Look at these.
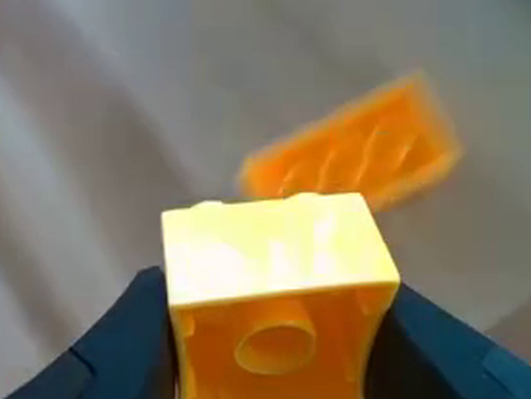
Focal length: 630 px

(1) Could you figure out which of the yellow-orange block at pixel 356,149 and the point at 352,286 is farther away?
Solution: the yellow-orange block at pixel 356,149
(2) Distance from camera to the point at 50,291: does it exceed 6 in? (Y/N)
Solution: Y
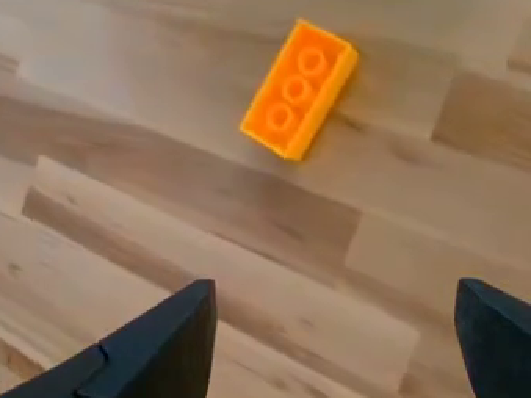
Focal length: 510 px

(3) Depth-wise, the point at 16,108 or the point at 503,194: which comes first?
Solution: the point at 503,194
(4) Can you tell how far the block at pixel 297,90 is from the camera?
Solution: approximately 10.3 in
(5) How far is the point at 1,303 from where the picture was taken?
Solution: approximately 14.5 in
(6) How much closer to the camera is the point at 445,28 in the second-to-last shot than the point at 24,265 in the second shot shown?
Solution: 5.1 in
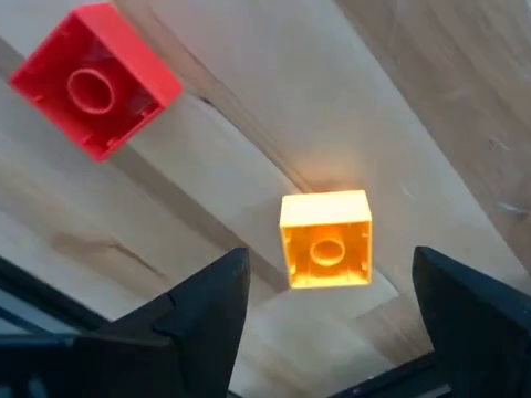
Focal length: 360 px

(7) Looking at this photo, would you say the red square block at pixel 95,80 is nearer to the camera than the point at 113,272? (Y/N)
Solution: Y
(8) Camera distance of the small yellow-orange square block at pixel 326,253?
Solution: approximately 5.3 in
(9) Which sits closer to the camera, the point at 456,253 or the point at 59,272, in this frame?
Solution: the point at 456,253
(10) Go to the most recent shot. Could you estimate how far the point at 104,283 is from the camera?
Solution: approximately 7.1 in
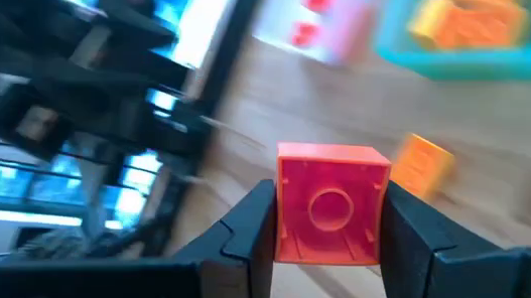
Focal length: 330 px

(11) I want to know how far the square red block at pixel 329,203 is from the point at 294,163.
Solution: approximately 0.6 in
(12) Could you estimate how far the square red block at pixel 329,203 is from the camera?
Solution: approximately 3.6 in
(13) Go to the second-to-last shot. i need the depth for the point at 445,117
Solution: approximately 4.8 in
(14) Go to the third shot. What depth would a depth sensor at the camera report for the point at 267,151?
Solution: approximately 5.3 in
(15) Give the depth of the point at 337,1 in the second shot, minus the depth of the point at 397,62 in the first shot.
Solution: 1.8 in
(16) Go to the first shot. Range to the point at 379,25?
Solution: approximately 9.3 in
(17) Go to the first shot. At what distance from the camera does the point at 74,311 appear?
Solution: approximately 9.4 in
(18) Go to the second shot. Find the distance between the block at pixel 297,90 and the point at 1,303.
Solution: approximately 10.4 in
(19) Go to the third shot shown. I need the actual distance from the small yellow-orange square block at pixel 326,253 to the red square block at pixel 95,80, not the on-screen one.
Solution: approximately 3.8 in
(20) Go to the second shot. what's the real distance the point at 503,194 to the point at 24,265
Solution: approximately 12.3 in
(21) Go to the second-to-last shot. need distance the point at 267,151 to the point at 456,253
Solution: approximately 3.8 in
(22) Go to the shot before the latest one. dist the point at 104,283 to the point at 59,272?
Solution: approximately 0.8 in
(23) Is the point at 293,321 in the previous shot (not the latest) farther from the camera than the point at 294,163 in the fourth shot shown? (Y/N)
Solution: Y
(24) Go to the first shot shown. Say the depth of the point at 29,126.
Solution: approximately 10.0 in
